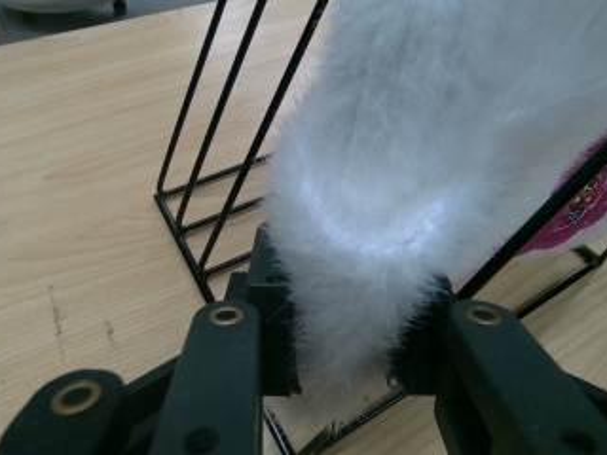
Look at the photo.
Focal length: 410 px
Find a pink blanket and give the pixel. not in view
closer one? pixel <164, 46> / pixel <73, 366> pixel <73, 366>
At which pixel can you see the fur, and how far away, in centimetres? <418, 171>, 7.8 centimetres
